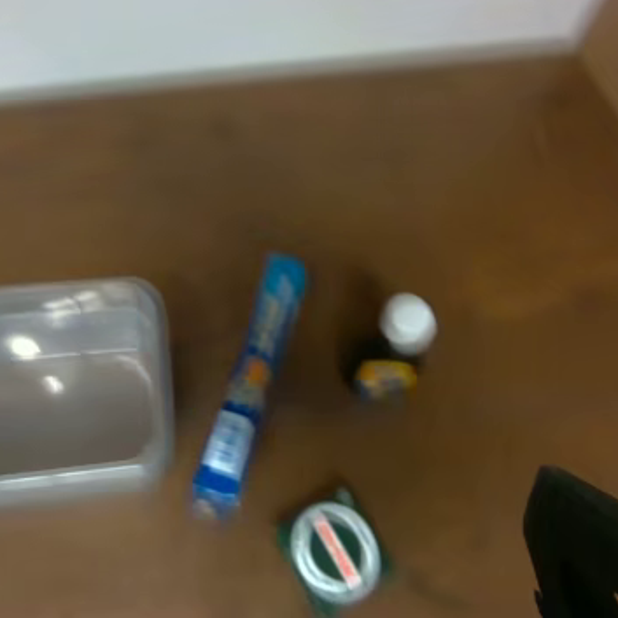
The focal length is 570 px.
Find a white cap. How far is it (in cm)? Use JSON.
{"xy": [407, 314], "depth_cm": 37.8}
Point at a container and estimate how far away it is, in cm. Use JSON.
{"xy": [6, 375], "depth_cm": 46.4}
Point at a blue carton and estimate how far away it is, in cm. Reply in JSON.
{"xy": [219, 477], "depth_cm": 33.2}
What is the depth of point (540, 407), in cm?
46.6
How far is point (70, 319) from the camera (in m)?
0.44
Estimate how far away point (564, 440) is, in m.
0.45
